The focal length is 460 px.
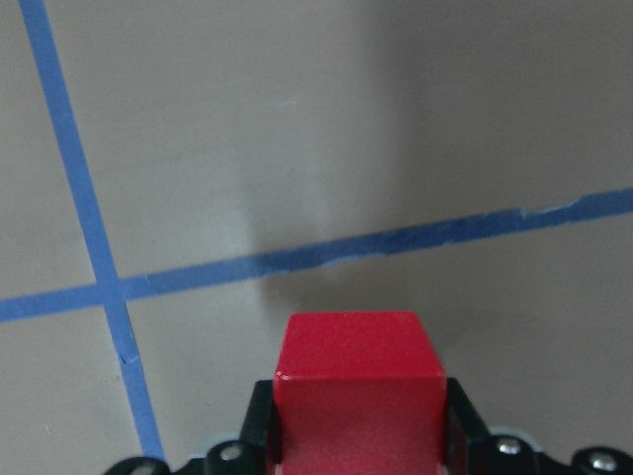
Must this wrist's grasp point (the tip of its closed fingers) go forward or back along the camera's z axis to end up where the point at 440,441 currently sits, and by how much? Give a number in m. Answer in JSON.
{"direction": "back", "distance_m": 0.025}

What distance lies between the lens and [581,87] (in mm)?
177

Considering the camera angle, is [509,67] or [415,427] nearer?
[415,427]

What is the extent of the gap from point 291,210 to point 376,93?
0.06 m

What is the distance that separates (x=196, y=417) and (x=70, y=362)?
62mm

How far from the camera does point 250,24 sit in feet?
0.58

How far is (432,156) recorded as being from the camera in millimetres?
184

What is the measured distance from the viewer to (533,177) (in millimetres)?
184

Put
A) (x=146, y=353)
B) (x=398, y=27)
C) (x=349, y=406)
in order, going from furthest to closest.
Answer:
(x=146, y=353) → (x=398, y=27) → (x=349, y=406)

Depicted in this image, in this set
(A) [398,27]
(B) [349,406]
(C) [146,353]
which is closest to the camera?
(B) [349,406]

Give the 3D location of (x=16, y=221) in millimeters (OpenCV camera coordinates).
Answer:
(-131, -8, 198)

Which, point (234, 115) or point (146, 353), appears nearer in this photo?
point (234, 115)

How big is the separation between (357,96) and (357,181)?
3.3 centimetres

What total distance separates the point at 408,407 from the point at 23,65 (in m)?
0.20

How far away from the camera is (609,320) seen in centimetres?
19.2

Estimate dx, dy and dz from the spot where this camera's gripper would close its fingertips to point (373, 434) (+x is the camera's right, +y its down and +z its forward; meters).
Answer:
(0.004, 0.000, -0.025)

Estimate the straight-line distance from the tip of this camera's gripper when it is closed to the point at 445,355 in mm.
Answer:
58

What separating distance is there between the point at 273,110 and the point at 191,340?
106 mm

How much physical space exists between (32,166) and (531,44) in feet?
0.68

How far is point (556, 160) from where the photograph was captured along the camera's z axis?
0.18 metres

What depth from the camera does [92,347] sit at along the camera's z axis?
20.7 cm

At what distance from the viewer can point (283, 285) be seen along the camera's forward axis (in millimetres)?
197

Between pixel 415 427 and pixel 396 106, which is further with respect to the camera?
pixel 396 106

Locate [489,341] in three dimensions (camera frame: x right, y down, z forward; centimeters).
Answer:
(7.3, 4.4, 19.7)

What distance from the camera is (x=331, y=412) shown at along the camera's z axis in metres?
0.14

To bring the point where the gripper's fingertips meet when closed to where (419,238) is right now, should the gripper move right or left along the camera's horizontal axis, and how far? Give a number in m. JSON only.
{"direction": "right", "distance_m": 0.029}

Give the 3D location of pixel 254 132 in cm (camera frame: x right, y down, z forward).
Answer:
(-2.6, -4.4, 18.6)
